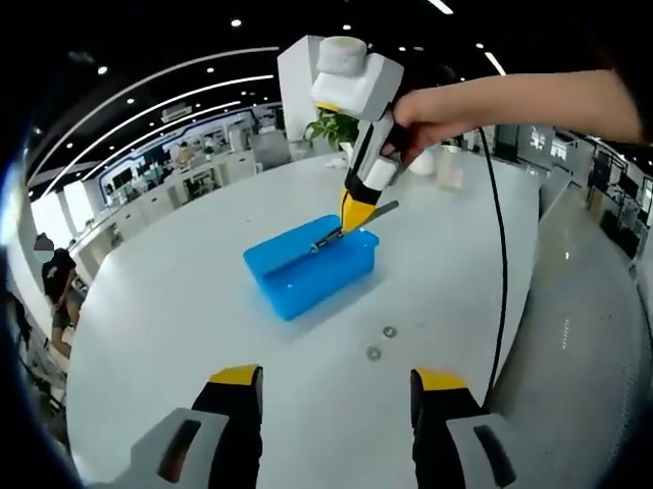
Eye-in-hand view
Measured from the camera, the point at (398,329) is 24.0 centimetres away.
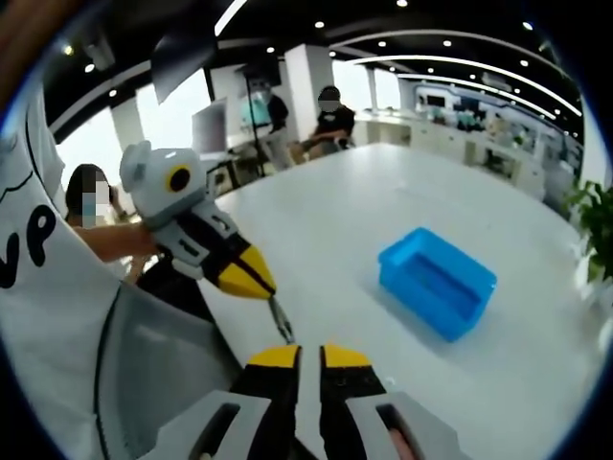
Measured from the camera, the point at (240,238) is 19.0 centimetres away.
